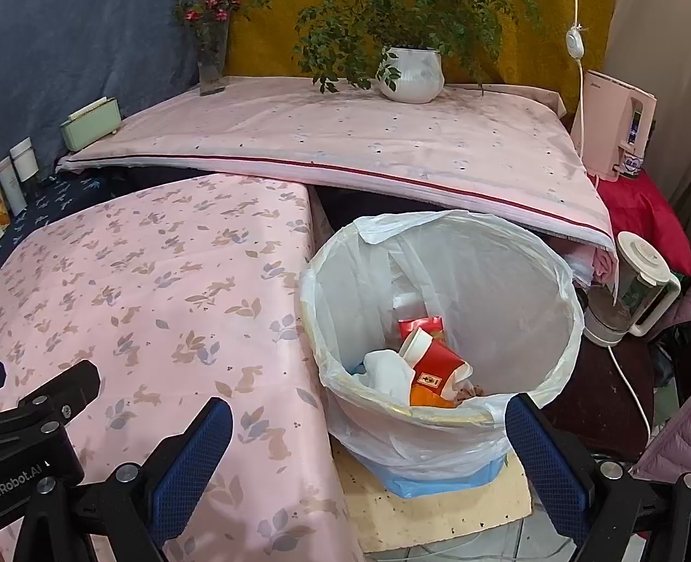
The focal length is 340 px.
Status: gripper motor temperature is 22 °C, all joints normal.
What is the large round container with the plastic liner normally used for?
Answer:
It is normally used for holding rubbish.
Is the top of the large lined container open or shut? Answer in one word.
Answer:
Open
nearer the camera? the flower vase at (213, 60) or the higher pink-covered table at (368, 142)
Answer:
The higher pink-covered table is closest.
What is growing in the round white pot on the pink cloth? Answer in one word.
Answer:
Plant
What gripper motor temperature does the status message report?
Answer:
The gripper motor temperature is reported as 22 °C.
